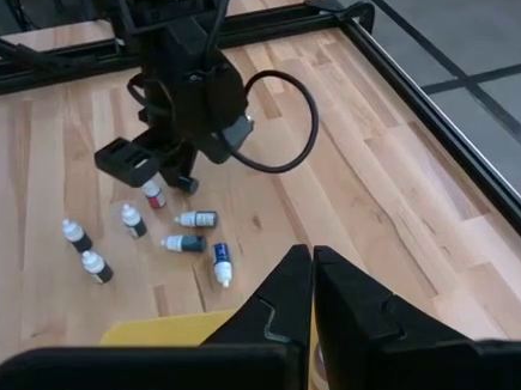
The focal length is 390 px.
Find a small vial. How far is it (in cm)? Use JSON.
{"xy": [195, 219], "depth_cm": 44.1}
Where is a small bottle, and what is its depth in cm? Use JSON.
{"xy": [132, 218], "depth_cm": 42.4}
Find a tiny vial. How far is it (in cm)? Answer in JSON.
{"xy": [95, 263], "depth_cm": 38.8}
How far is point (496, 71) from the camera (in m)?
2.06
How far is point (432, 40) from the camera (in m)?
2.25
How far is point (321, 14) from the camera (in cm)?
71.5
